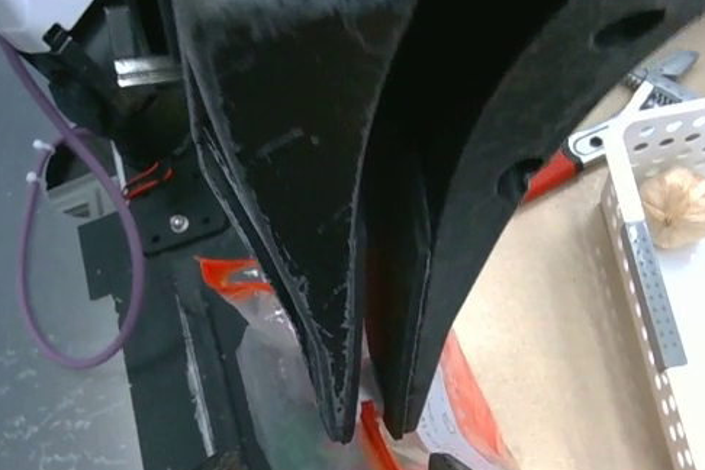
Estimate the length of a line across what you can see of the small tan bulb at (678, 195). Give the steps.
Actual size: about 4.7 cm
Endpoints: (670, 169), (695, 243)
Size in the image = sqrt((695 - 670)^2 + (243 - 169)^2) = 78 px
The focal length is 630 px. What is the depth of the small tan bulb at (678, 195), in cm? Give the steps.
Depth = focal length * actual size / size in the image = 630 * 4.7 / 78 = 38.0 cm
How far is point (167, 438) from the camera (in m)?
0.424
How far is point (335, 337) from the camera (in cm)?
12.1
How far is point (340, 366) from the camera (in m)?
0.128
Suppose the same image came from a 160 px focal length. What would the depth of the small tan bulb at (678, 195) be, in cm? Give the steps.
Depth = focal length * actual size / size in the image = 160 * 4.7 / 78 = 9.6 cm
